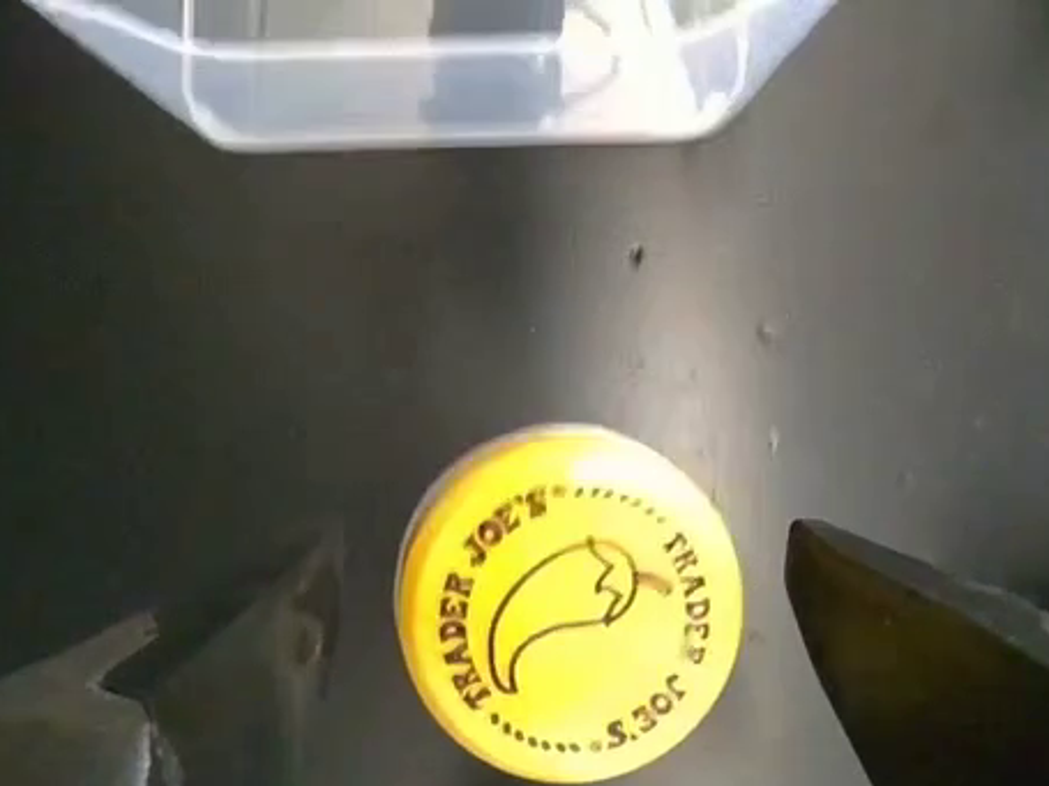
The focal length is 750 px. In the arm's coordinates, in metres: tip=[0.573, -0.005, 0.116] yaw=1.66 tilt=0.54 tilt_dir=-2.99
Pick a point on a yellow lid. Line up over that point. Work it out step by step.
Yellow lid: pixel (570, 577)
Spot straight below the gripper: (575, 549)
Gap right in the image ≈ -0.001 m
Gap up in the image ≈ -0.004 m
Image right, in the arm's axes = (cos(yaw), sin(yaw)) = (cos(1.66), sin(1.66)) = (-0.089, 0.996)
Image up, in the arm's axes = (-sin(yaw), cos(yaw)) = (-0.996, -0.089)
Move = gap right · image right + gap up · image up = -0.001 · (-0.089, 0.996) + (-0.004) · (-0.996, -0.089) = (0.004, -0.001) m
Goal = tip + move = (0.573, -0.005) + (0.004, -0.001) = (0.577, -0.006) m
Length of the move = √(0.004² + (-0.001)²) = 0.004 m
Lined up before moving (within 0.02 m)? 0.004 < 0.02, so yes
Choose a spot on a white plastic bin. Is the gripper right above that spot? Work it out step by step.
White plastic bin: pixel (284, 72)
Spot straight below the gripper: (575, 549)
Gap right in the image ≈ -0.062 m
Gap up in the image ≈ 0.106 m
Image right, in the arm's axes = (cos(yaw), sin(yaw)) = (cos(1.66), sin(1.66)) = (-0.089, 0.996)
Image up, in the arm's axes = (-sin(yaw), cos(yaw)) = (-0.996, -0.089)
Move = gap right · image right + gap up · image up = -0.062 · (-0.089, 0.996) + 0.106 · (-0.996, -0.089) = (-0.100, -0.071) m
Goal = tip + move = (0.573, -0.005) + (-0.100, -0.071) = (0.473, -0.076) m
Length of the move = √((-0.100)² + (-0.071)²) = 0.123 m
Lined up (within 0.02 m)? 0.123 ≥ 0.02, so no
